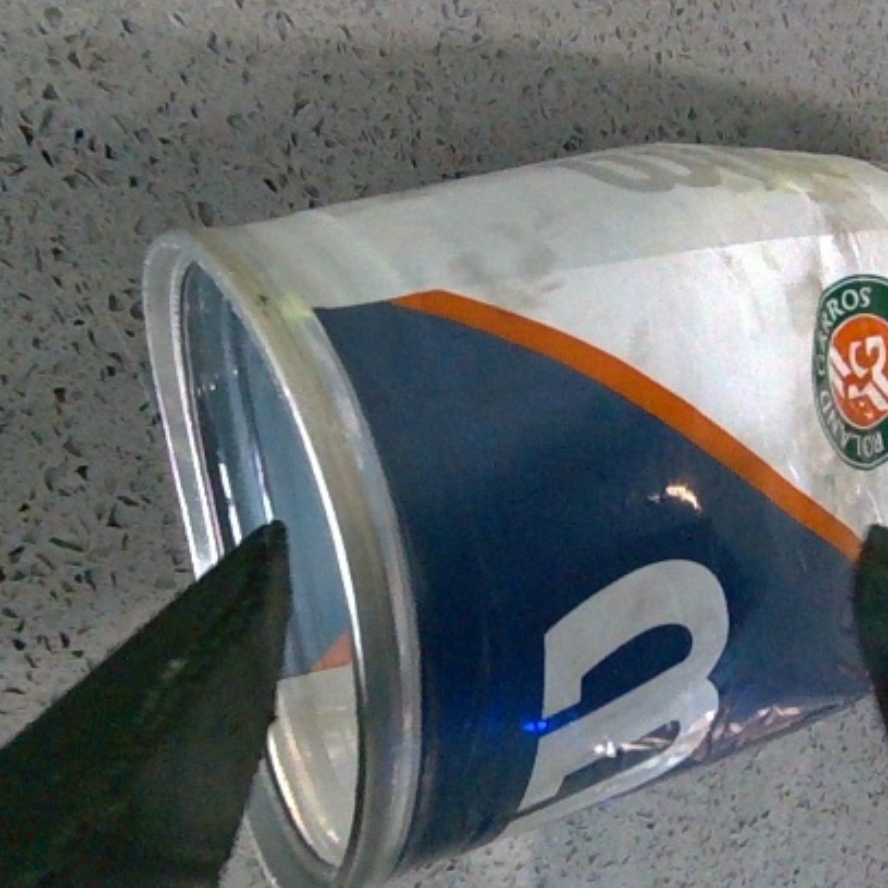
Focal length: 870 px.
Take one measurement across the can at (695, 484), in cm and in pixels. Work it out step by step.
Actual size: about 8.3 cm
Edge pixels: (632, 151), (744, 743)
Size in the image = sqrt((744 - 632)^2 + (743 - 151)^2) = 603 px
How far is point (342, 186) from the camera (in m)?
0.145
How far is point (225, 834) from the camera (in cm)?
8.5
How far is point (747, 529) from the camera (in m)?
0.105
